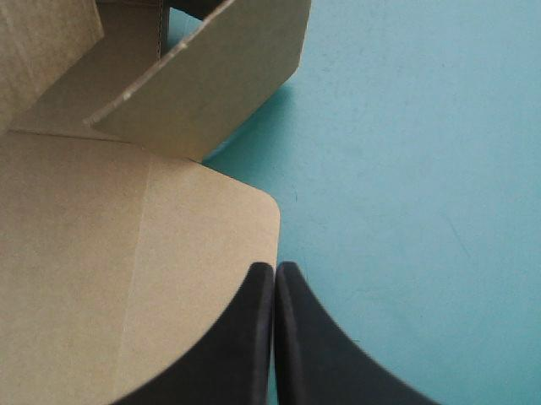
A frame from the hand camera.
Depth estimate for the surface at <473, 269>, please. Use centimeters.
Approximately 29.9 cm.
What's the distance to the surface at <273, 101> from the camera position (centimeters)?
Approximately 31.9 cm.
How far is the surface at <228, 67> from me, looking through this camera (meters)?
Approximately 0.207 m.
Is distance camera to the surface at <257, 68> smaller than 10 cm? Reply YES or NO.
NO.
